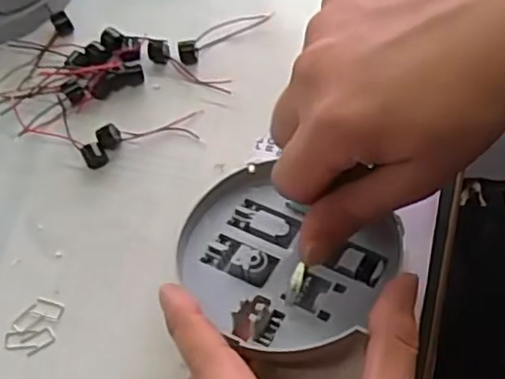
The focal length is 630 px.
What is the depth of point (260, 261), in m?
0.287
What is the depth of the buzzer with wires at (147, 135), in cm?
34.4
